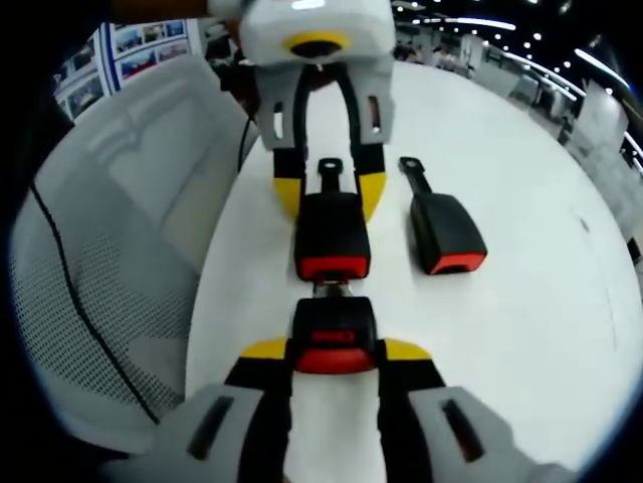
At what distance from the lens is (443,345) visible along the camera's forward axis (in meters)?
0.122

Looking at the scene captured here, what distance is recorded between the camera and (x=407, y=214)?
188 mm

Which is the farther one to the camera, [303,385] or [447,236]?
[447,236]

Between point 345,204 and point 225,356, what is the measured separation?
0.475ft

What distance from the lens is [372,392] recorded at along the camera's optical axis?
0.359ft

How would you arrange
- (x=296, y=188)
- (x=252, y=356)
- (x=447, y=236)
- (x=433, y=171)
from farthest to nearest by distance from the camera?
(x=433, y=171) > (x=296, y=188) > (x=447, y=236) > (x=252, y=356)

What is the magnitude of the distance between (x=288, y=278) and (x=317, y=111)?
335mm

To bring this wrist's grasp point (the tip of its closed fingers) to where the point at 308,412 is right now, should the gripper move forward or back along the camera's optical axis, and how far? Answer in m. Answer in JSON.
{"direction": "back", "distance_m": 0.022}

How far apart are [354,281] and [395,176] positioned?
135 millimetres

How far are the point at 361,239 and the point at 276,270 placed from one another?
0.230 feet

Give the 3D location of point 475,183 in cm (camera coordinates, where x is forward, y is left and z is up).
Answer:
(21.8, -18.8, 8.0)

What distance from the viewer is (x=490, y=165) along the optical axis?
0.245 m

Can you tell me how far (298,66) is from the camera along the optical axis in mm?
97

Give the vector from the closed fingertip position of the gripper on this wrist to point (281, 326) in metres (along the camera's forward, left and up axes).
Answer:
(0.012, 0.037, 0.006)

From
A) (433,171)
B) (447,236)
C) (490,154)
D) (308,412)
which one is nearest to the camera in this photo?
(308,412)

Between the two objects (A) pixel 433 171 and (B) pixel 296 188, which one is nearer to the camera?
(B) pixel 296 188

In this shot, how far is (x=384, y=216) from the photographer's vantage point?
0.188 meters

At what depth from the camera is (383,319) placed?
0.450 feet

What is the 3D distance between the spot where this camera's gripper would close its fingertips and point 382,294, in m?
0.049

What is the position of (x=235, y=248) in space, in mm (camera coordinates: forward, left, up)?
(176, 83, -2)

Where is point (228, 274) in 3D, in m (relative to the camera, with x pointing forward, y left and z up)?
(0.161, 0.084, -0.024)

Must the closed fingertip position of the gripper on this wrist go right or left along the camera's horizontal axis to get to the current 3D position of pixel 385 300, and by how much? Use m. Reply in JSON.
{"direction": "right", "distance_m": 0.036}

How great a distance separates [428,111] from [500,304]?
41.9 centimetres

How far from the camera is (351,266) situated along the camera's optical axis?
0.453 ft

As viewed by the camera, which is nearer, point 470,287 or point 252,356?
point 252,356

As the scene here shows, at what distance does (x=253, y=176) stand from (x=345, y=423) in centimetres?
25.5

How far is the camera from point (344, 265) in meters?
0.137
